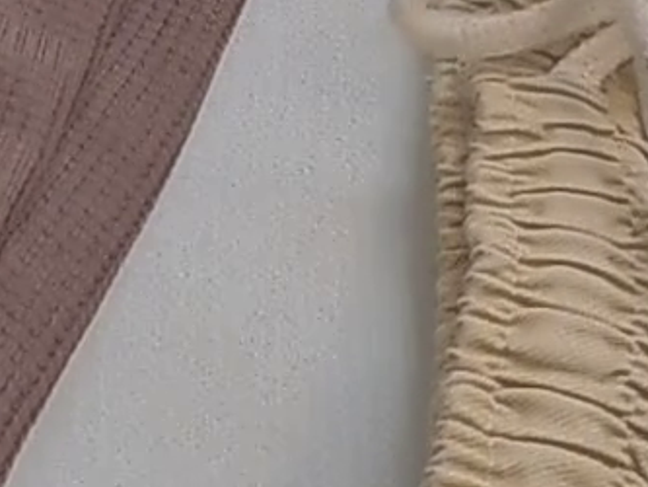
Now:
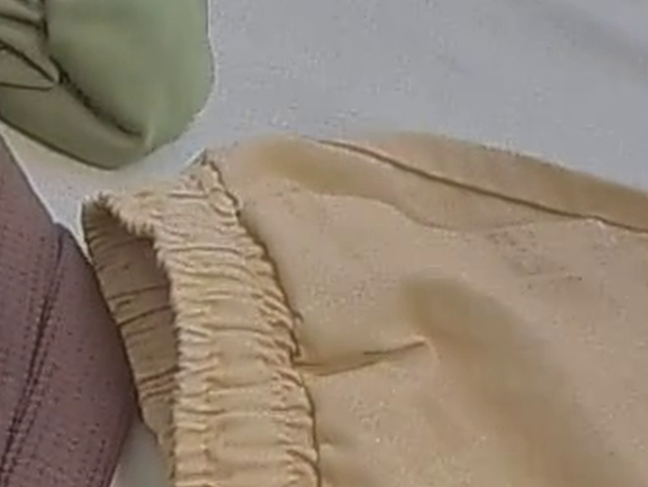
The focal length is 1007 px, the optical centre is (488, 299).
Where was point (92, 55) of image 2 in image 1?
out of view
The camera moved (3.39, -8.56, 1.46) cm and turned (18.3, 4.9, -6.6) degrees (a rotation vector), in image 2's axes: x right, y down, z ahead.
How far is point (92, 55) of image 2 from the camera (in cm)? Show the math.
Same point in image 1: out of view, so can't triangulate
Depth by eye ≈ 24.7 cm
